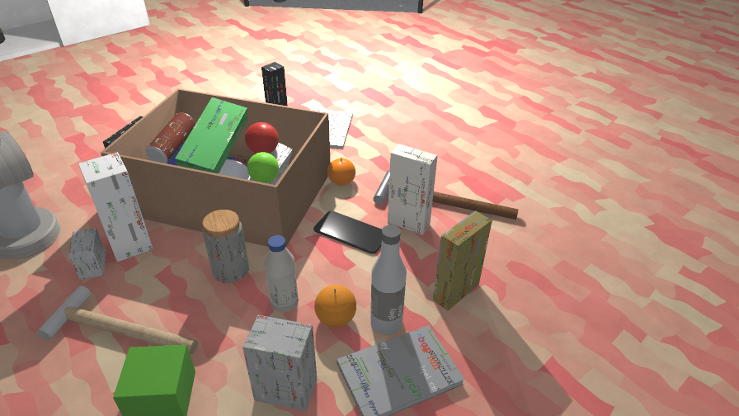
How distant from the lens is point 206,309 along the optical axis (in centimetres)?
104.8

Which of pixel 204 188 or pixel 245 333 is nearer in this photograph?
pixel 245 333

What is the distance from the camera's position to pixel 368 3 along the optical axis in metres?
2.311

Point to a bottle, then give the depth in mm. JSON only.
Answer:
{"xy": [280, 276], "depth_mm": 983}

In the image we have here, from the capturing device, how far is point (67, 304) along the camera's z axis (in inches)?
40.19

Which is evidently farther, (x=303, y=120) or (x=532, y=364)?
(x=303, y=120)

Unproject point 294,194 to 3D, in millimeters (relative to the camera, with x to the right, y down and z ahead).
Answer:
(-160, -29, 1174)

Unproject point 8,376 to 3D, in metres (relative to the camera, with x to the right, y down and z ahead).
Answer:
(-0.613, 0.286, 0.932)

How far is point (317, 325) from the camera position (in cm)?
102.3

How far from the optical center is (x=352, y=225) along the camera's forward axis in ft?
4.028

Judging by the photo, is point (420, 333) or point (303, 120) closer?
point (420, 333)

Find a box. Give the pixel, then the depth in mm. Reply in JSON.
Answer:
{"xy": [411, 188], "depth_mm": 1157}

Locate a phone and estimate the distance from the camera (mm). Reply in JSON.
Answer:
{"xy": [350, 232], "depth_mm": 1211}

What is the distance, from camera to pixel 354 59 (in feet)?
6.273

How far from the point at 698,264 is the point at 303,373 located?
2.859 ft

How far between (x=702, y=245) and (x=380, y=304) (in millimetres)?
758

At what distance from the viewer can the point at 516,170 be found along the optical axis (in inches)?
55.65

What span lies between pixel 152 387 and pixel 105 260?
41.5 centimetres

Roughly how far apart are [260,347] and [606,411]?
57.0 cm

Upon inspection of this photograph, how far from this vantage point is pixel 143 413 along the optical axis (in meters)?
0.851
